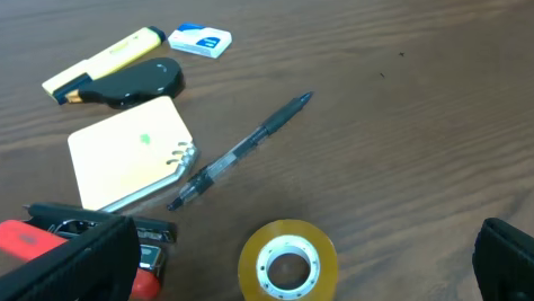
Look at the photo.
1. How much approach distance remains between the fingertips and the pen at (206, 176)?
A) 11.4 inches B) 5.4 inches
B
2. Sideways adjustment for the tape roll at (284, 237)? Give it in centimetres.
Left 1.1 centimetres
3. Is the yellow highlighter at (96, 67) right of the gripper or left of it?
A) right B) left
B
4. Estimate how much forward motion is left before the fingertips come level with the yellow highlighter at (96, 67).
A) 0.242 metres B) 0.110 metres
A
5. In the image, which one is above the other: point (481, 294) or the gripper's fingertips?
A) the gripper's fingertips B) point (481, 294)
A
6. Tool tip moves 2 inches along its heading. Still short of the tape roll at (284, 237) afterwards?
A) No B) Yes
B
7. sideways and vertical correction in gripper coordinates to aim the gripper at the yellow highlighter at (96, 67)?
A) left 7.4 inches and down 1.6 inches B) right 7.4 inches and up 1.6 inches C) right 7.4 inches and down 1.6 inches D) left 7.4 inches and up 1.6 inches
A
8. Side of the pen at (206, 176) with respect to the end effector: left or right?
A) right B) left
B
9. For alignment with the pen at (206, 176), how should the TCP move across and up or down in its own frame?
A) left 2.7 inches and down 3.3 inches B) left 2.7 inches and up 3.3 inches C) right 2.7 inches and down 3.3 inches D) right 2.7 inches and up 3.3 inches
A
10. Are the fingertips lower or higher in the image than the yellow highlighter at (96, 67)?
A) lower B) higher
A
